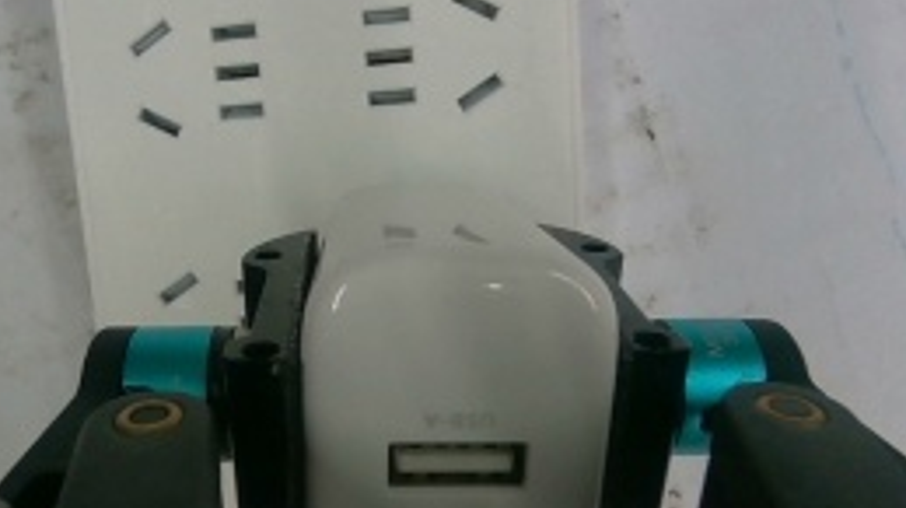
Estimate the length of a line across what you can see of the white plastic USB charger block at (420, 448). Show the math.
Actual span ≈ 3.3 cm
Edges: (309, 448), (603, 448)
Apparent span = 603 - 309 = 294 px
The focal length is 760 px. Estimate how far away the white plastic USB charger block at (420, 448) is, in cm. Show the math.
Depth = focal length × actual span / apparent span = 760 × 3.3 / 294 = 8.5 cm
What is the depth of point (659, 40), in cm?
14.5
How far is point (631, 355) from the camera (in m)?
0.085
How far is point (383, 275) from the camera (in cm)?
7.9
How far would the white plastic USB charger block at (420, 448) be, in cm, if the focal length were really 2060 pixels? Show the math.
Depth = focal length × actual span / apparent span = 2060 × 3.3 / 294 = 23.1 cm
